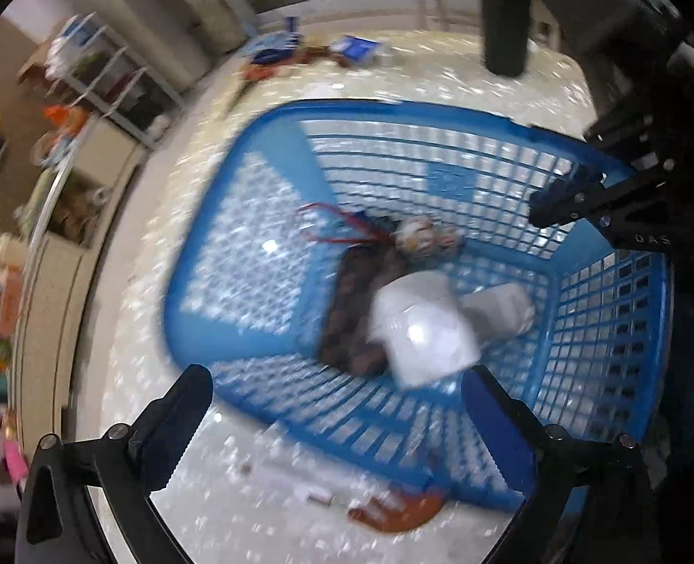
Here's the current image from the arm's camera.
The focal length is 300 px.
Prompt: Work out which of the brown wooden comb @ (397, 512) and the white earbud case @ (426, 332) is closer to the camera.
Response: white earbud case

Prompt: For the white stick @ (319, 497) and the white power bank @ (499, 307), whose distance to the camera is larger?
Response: white stick

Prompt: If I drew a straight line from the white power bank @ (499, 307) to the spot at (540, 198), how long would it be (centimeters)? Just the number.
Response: 8.1

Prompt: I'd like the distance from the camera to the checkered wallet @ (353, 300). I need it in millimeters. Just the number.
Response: 224

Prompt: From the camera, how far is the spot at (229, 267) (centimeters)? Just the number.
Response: 18.2

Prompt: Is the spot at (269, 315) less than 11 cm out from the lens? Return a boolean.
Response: false

